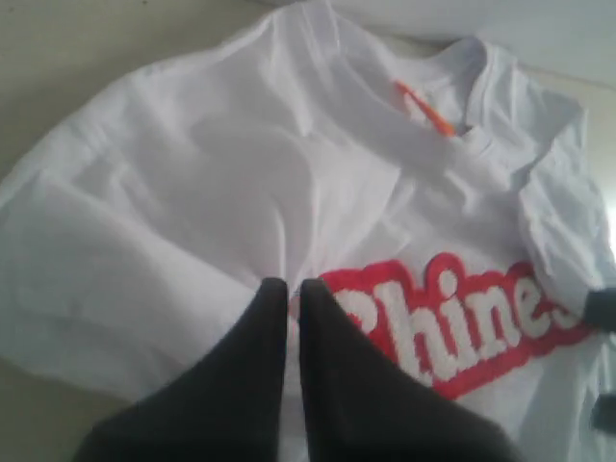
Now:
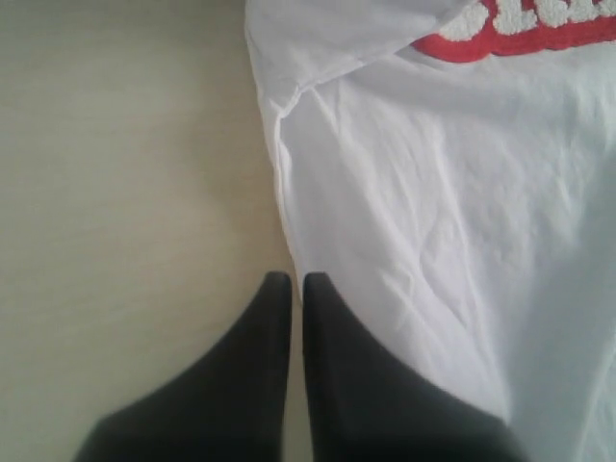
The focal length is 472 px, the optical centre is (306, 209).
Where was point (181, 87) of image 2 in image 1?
out of view
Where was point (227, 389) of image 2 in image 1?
on the gripper
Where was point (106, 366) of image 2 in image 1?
out of view
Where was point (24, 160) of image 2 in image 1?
out of view
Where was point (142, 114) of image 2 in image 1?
out of view
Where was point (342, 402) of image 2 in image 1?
on the gripper
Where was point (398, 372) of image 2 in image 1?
on the gripper
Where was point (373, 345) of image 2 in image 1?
on the gripper
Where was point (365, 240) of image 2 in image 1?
out of view
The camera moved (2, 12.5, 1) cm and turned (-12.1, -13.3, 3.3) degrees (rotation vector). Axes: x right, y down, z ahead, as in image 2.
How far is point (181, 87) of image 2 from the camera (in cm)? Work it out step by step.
In image 1: out of view, so can't triangulate
Estimated depth ≈ 18.4 cm
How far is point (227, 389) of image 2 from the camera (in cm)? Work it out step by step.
In image 1: it moves with the camera, so can't triangulate
Estimated depth ≈ 7.2 cm
